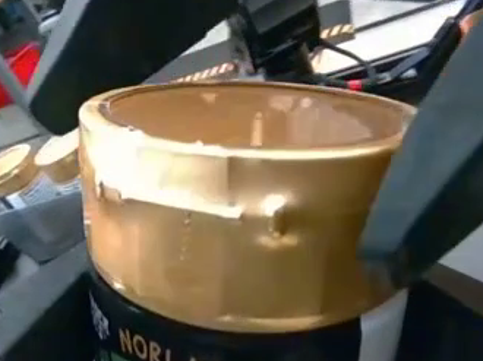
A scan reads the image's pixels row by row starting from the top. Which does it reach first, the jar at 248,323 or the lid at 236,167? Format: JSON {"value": "the lid"}
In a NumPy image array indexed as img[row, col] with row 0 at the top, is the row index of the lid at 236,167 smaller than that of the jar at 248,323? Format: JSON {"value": "yes"}
